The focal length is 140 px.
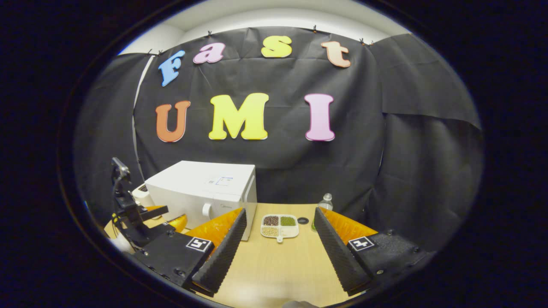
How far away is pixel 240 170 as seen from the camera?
0.553 meters

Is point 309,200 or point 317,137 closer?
point 317,137

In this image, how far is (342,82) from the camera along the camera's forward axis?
606 mm

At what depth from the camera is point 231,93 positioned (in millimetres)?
675

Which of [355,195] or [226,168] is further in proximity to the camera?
[355,195]

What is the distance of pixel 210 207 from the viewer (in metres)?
0.360

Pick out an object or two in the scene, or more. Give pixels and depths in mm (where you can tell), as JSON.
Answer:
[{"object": "divided food tray", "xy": [280, 225], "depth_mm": 526}, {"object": "tabletop", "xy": [274, 265]}]

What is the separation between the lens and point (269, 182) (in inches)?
31.11

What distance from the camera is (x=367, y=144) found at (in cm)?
68.3

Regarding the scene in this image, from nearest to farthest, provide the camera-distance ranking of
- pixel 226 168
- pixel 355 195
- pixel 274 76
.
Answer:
pixel 226 168 → pixel 274 76 → pixel 355 195

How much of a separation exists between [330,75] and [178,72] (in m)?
1.001

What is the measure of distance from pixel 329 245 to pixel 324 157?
69.5 centimetres

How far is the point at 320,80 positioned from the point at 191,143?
2.873ft

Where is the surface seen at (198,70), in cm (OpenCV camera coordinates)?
(-51.2, -65.1, 60.5)

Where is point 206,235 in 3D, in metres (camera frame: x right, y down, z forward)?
(-0.054, 0.069, 0.079)

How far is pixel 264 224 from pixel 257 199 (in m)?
0.303

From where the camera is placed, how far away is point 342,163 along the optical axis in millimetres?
734

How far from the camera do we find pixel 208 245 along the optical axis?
0.061 meters
